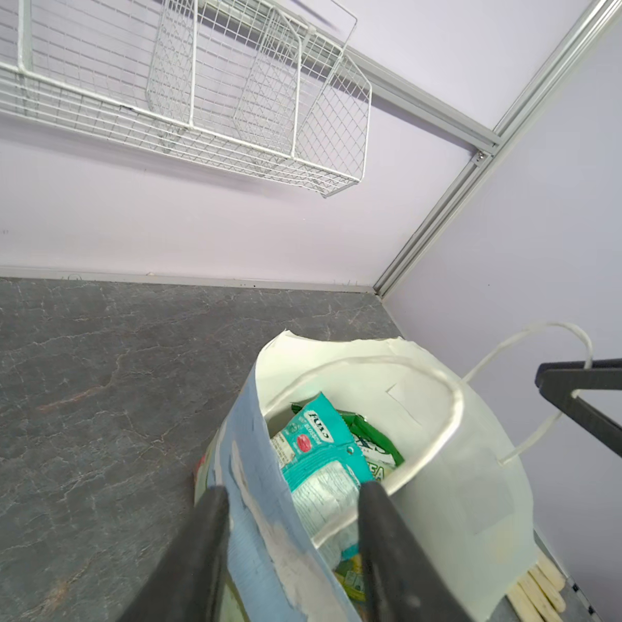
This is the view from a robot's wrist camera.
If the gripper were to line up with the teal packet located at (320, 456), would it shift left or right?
Right
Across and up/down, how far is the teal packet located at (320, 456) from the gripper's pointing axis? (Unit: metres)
0.031m to the right / 0.152m down
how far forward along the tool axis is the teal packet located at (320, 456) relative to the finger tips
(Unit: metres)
About 0.150m
